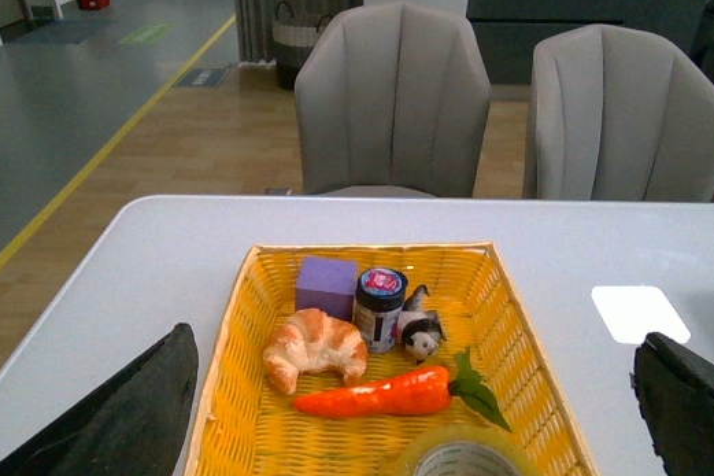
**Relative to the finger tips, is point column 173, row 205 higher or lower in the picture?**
Higher

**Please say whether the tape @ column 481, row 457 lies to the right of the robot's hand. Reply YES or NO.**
YES

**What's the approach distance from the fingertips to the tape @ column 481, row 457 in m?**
About 0.193 m

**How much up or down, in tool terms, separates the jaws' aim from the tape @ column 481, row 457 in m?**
0.283 m down

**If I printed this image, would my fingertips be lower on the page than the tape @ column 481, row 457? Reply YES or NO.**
NO

